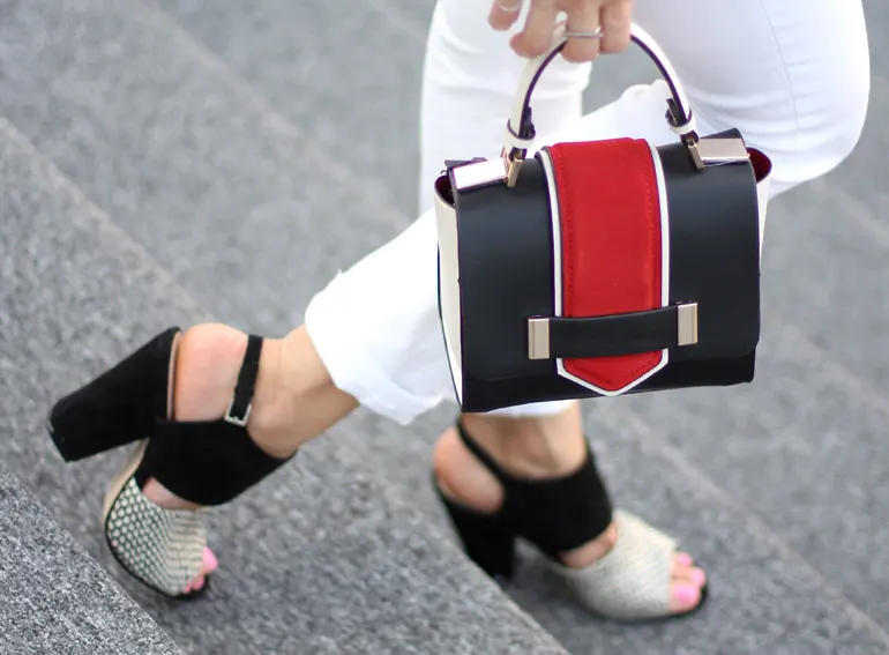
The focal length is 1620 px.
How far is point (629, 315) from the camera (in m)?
1.08
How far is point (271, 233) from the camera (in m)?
1.80
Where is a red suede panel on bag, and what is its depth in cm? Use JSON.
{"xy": [610, 245], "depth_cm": 107.1}
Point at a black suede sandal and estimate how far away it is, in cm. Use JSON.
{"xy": [161, 459], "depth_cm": 128.2}
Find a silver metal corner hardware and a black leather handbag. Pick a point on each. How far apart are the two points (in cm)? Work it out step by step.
Silver metal corner hardware: at (480, 173), depth ≈ 107.6 cm
Black leather handbag: at (602, 261), depth ≈ 107.3 cm
Difference across the image ≈ 9.9 cm
Depth difference = 107.6 − 107.3 = 0.3 cm
Straight-line distance = √(difference across the image² + depth difference²) = √(9.9² + 0.3²) = 9.9 cm
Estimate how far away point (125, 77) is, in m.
1.88
